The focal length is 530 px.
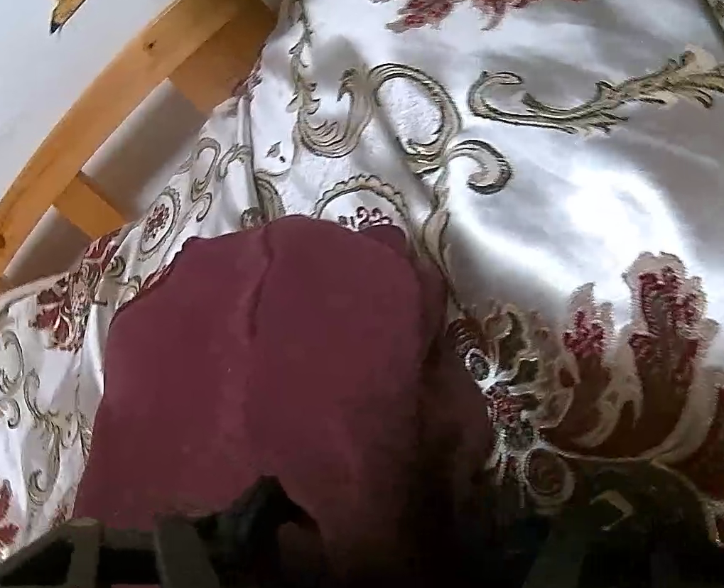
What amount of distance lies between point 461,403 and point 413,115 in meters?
0.135

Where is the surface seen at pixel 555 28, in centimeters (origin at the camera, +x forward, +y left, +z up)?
(20.3, -8.4, 12.1)

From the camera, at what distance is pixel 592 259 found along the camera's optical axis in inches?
5.58

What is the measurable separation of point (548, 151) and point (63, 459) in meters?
0.428

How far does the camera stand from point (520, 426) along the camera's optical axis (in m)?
0.155

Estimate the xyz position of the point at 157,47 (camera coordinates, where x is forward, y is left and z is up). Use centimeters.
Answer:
(44.0, 19.4, 24.2)

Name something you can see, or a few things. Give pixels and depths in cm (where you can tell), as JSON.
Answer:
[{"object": "bedspread", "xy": [614, 191], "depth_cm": 14.5}, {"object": "garment", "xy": [282, 361]}]

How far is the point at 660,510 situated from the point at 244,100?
396 mm

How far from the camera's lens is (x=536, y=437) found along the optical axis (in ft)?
0.487

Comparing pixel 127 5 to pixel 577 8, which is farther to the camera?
pixel 127 5

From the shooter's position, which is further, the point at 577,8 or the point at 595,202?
the point at 577,8

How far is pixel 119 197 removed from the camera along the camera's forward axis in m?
0.528

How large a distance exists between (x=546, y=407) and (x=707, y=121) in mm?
110

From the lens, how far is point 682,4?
6.54 inches

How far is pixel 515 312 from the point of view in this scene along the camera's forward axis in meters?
0.168

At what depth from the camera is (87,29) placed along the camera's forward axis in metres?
0.466

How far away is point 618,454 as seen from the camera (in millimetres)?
120

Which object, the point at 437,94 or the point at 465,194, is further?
the point at 437,94
